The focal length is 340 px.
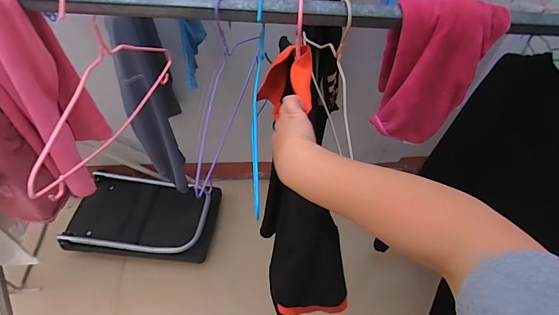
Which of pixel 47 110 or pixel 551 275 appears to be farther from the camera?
pixel 47 110

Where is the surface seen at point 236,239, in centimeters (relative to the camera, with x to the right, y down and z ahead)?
(-20.0, 39.2, 164.1)

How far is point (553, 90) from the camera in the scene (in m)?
0.75

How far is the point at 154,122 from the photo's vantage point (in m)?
1.05

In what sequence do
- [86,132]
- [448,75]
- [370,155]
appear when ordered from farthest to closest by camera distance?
[370,155], [86,132], [448,75]

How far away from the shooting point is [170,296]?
155.5 cm

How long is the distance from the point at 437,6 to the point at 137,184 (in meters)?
1.71

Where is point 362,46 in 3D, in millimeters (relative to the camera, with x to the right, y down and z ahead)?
(420, -562, 1703)

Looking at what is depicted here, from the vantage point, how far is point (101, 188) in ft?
5.86

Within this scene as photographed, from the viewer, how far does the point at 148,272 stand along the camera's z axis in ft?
5.33

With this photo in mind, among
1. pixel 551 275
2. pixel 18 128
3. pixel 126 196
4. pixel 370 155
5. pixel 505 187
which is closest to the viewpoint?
pixel 551 275

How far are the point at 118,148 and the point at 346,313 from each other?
128.8 cm

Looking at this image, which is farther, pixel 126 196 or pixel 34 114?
pixel 126 196

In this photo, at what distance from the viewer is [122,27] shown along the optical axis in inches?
32.96

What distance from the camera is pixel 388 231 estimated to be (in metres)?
0.34

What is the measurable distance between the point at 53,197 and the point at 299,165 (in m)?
0.38

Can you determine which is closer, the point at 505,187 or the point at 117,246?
the point at 505,187

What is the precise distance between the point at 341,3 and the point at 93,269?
66.15 inches

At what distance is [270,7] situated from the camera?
0.47 m

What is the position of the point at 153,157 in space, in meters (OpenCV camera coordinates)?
(-0.413, 0.000, 1.156)

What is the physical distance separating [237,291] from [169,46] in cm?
109.6

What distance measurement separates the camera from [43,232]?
5.356 ft

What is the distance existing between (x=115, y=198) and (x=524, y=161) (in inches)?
68.61
